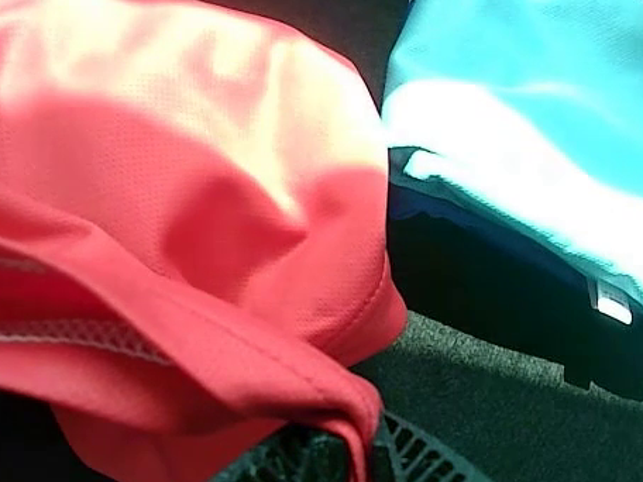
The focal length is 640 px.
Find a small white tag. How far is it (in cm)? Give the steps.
Location: (608, 298)
Edge pixels: (590, 291), (631, 311)
Apparent size = √((631 − 590)² + (311 − 291)²) = 46 px
True size ≈ 1.7 cm
Distance = focal length × true size ÷ apparent size = 640 × 1.7 ÷ 46 = 23.7 cm
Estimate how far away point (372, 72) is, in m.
0.27
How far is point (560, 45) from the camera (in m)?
0.26
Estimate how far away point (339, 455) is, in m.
0.12
